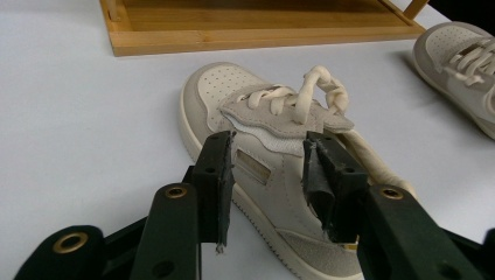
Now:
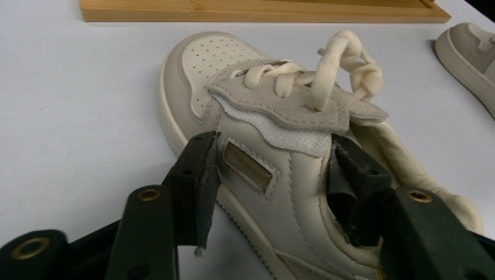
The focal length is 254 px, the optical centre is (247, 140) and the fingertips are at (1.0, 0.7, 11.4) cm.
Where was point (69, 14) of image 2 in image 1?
[102, 52]
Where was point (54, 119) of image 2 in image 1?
[99, 136]
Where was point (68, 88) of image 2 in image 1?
[107, 111]
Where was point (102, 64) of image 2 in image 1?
[131, 91]
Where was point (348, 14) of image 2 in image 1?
[335, 36]
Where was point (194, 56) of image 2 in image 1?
[207, 84]
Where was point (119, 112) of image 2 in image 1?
[148, 129]
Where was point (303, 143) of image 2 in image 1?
[291, 148]
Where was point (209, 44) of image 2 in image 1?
[218, 74]
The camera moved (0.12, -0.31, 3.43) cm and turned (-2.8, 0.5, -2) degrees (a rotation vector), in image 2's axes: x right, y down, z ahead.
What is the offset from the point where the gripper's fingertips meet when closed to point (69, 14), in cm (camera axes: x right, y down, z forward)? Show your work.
Match in image 1: (102, 52)
Lens distortion: small
Corrected for the turn = (102, 52) rotated by (2.8, -0.5, 2) degrees = (100, 32)
Disparity in x = 100 − 69 = 31 px
Pixels from centre = 100 − 247 = -147 px
Depth = (focal length × move right − pixels from centre × move ahead) / disparity = (254 × 0.12 − (-147) × 3.43) / 31 = (30.48 − (-504.21)) / 31 = 534.69 / 31 = 17.2 cm
Right of the camera ≈ -12.2 cm
Down from the camera ≈ -8.6 cm
From the fingertips = (right, down, depth) − fingertips = (-12.2, -8.6, 17.2) − (1.0, 0.7, 11.4) = (-13.2, -9.3, 5.8) cm
Would closing now pinch that exact spot? no
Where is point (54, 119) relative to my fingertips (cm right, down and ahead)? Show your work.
Match in image 1: (99, 136)
Lens distortion: small
Corrected for the turn = (99, 136) rotated by (2.8, -0.5, 2) degrees = (96, 118)
Disparity in x = 96 − 54 = 42 px
Pixels from centre = 96 − 247 = -151 px
Depth = (focal length × move right − pixels from centre × move ahead) / disparity = (254 × 0.12 − (-151) × 3.43) / 42 = (30.48 − (-517.93)) / 42 = 548.41 / 42 = 13.1 cm
Right of the camera = (x − centre x) × depth / focal length = (54 − 247) × 13.1 / 254 = -10.0 cm
Down from the camera = (y − centre y) × depth / focal length = (119 − 140) × 13.1 / 254 = -1.1 cm
From the fingertips = (right, down, depth) − fingertips = (-10.0, -1.1, 13.1) − (1.0, 0.7, 11.4) = (-11.0, -1.8, 1.7) cm
Would closing now pinch that exact spot? no
